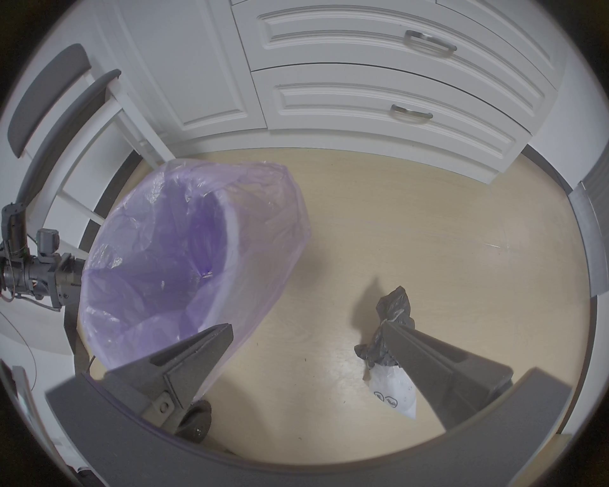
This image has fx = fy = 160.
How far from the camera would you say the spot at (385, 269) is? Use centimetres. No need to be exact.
33
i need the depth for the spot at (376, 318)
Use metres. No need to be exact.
0.29
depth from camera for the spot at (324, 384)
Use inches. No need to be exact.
10
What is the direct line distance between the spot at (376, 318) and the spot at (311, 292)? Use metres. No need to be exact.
0.14
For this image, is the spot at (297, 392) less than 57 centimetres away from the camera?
yes
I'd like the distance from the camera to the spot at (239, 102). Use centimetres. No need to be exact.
36
